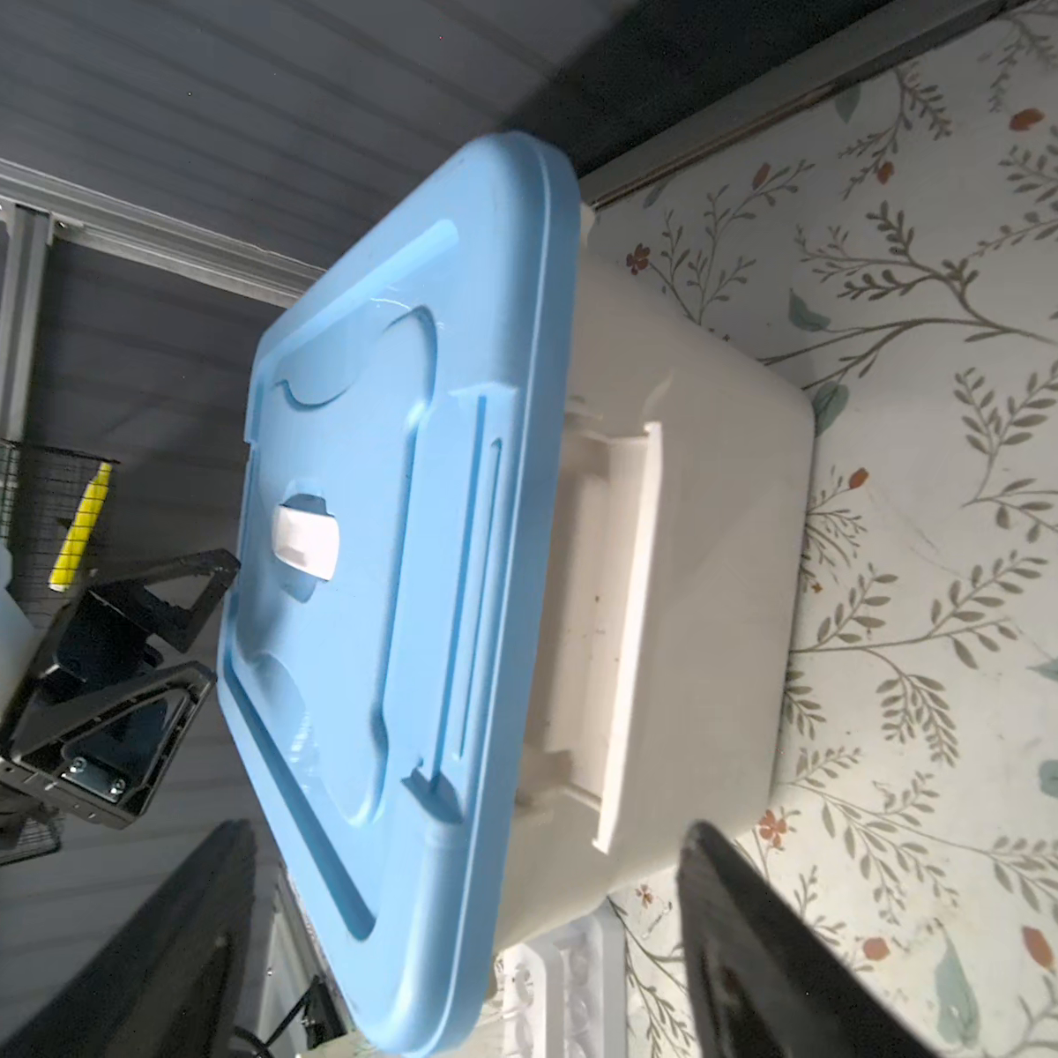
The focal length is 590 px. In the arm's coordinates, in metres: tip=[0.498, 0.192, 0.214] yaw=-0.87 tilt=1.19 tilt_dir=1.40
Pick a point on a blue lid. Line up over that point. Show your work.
Blue lid: at (411, 368)
Where the gripper would land: (972, 781)
Error right in the image ≈ -0.059 m
Error up in the image ≈ 0.119 m
Image right, in the arm's axes = (cos(yaw), sin(yaw)) = (cos(-0.87), sin(-0.87)) = (0.645, -0.764)
Image up, in the arm's axes = (-sin(yaw), cos(yaw)) = (0.764, 0.645)
Move = error right × image right + error up × image up = -0.059 × (0.645, -0.764) + 0.119 × (0.764, 0.645) = (0.053, 0.122) m
New position = tip + move = (0.498, 0.192) + (0.053, 0.122) = (0.551, 0.314) m
Length of the move = √(0.053² + 0.122²) = 0.133 m
Lined up before the move (within 0.02 m)? 0.133 ≥ 0.02, so no
